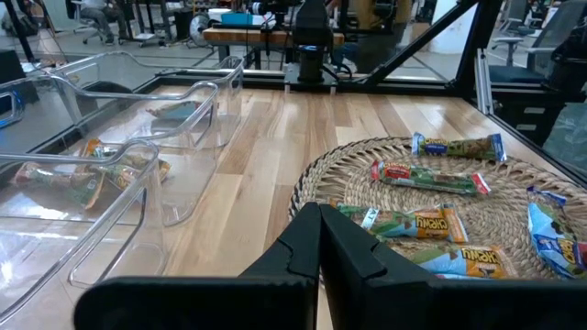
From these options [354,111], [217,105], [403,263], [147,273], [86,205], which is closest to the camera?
[403,263]

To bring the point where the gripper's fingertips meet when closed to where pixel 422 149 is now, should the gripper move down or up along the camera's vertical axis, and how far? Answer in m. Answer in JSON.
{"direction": "up", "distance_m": 0.046}

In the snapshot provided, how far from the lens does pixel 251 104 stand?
24.56 inches

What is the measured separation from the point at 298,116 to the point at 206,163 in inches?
9.68

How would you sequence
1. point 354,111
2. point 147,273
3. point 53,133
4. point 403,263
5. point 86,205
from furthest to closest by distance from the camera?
point 354,111 → point 53,133 → point 86,205 → point 147,273 → point 403,263

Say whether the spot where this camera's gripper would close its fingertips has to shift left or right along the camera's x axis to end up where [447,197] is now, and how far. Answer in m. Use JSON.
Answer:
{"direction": "right", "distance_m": 0.168}

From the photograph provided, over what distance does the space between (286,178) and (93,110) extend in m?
0.374

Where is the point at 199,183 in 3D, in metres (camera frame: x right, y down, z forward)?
(-0.116, 0.019, 0.356)

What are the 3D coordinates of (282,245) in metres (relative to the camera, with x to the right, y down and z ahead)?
(-0.003, 0.019, 0.071)

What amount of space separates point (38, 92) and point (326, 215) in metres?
0.525

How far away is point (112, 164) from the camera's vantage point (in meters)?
0.243

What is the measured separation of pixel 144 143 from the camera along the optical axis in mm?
230

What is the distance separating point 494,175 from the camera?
400 mm

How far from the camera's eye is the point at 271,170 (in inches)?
15.88

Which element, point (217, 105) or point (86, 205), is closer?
point (86, 205)

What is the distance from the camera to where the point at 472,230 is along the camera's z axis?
0.302 meters

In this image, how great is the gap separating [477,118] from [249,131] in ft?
1.502

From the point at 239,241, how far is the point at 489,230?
0.837ft

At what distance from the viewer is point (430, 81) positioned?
29.45 inches

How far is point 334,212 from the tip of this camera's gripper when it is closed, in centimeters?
1.6

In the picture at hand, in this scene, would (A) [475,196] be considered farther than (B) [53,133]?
No

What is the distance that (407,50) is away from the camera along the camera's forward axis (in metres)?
0.680

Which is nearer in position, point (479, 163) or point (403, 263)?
point (403, 263)

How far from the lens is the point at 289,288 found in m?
0.034

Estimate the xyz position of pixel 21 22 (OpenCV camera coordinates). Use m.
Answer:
(-3.446, -1.826, 3.702)

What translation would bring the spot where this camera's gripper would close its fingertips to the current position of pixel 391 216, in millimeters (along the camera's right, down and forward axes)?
(82, 28, 177)

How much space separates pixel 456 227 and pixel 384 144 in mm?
197
